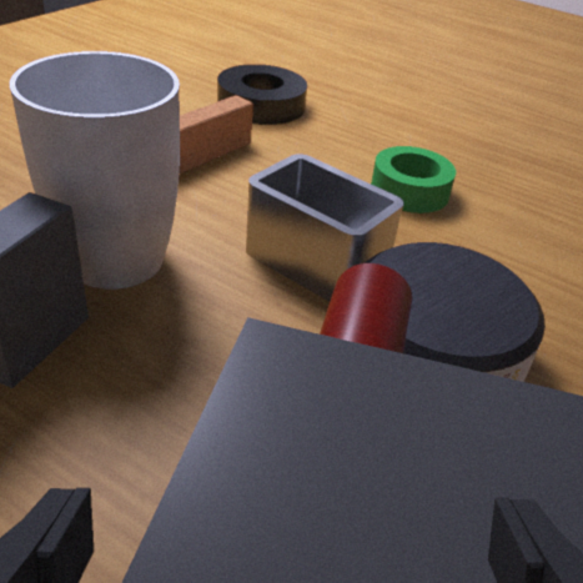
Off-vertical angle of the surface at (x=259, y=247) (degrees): 0
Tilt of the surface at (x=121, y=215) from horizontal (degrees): 85
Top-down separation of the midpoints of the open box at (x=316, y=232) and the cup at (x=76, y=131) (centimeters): 10.5
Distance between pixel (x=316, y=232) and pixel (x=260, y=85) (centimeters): 23.8
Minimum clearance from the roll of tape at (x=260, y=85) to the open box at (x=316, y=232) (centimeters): 12.5
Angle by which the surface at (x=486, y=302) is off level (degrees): 0
